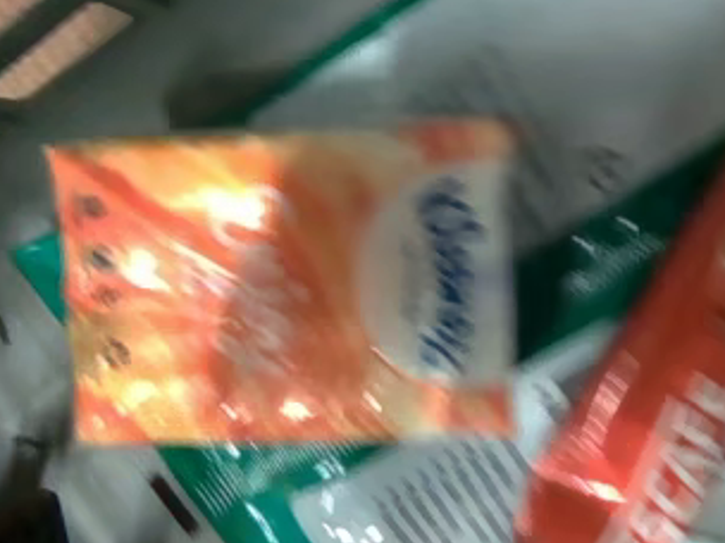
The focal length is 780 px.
In a y-up frame laid over the photo, is the y component of the offset vector from the orange Kleenex tissue pack at <289, 296> toward the packet at <628, 465> positive or negative? -> negative
If I stand where the camera is, which way do I move my hand to go from the packet at <628, 465> to the orange Kleenex tissue pack at <289, 296>, left or right? -> left
Which way should a wrist camera swing, left or right, to re-center its view from the packet at <628, 465> to the orange Kleenex tissue pack at <289, 296>? -> left
